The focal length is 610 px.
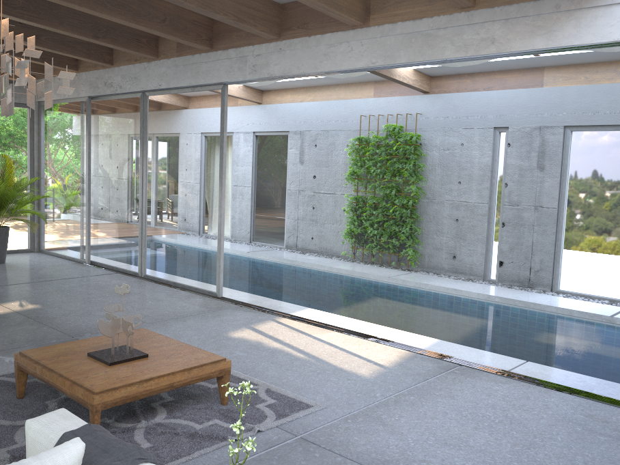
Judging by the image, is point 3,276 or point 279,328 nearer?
point 279,328

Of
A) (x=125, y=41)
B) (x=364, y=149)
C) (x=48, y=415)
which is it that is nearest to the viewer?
(x=48, y=415)

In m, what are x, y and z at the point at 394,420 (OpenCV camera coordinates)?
(0.58, 1.30, 4.19)

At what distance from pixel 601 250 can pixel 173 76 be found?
649 cm

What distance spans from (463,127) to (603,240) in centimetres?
281

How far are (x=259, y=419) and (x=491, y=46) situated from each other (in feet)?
11.6

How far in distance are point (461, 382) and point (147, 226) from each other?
18.1 feet

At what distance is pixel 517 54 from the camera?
5032mm

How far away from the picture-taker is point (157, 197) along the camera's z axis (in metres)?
8.73

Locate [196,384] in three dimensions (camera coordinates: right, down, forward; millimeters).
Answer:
(-880, 1178, 4693)

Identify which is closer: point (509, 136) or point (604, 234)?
point (604, 234)

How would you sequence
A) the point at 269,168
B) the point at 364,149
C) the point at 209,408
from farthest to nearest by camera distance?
the point at 269,168 → the point at 364,149 → the point at 209,408

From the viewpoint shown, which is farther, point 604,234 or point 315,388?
point 604,234

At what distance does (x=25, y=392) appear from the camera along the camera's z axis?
4415 millimetres

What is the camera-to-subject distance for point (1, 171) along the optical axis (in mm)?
9785

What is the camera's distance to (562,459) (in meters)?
3.70

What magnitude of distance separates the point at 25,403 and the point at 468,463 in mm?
2979

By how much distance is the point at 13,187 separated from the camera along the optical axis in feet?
32.2

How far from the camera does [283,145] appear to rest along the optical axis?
42.1 feet

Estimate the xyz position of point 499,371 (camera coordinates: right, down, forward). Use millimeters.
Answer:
(1656, 1217, 5295)

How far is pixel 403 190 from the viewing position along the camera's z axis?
1061 cm

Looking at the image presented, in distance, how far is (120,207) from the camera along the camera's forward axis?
30.9 feet

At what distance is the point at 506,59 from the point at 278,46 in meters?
3.92
